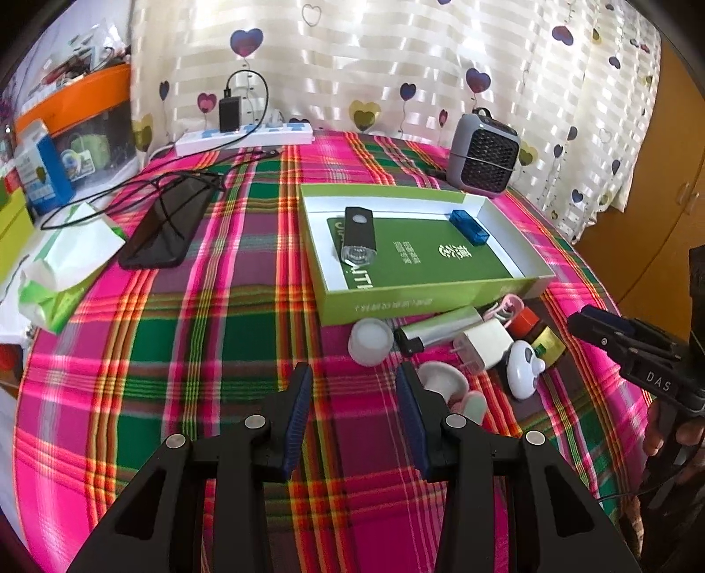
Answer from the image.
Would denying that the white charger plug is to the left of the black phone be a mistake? No
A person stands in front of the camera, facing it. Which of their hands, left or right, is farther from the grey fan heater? Right
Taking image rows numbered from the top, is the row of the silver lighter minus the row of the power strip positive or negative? Positive
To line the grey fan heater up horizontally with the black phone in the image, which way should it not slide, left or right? Right
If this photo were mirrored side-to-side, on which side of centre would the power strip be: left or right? Right
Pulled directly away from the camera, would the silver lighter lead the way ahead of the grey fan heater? No
